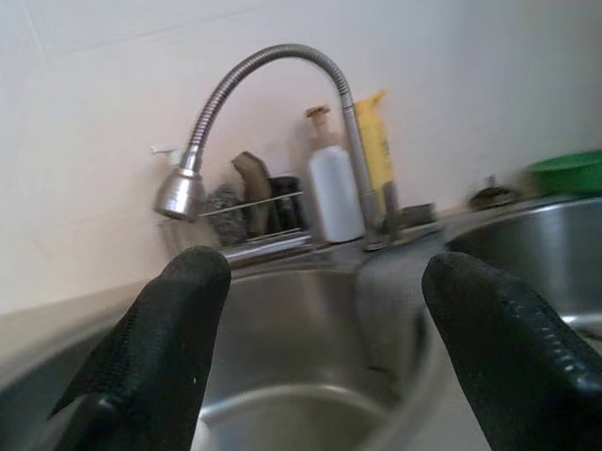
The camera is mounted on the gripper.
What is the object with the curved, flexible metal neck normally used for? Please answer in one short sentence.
It is normally used to dispense water into a sink.
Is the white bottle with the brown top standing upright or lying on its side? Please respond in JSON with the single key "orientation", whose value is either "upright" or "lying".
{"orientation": "upright"}
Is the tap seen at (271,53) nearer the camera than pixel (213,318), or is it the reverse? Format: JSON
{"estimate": "pixel (213,318)"}
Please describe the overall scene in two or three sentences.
The photo shows a metal sink area with two basins set against a pale wall, viewed between two dark gripper fingers. A tap with a curved, flexible neck rises at the back, beside a rack of cleaning items, a white bottle and a yellow container. A green object is partly visible at the right edge.
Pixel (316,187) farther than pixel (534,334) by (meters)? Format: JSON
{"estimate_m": 0.475}
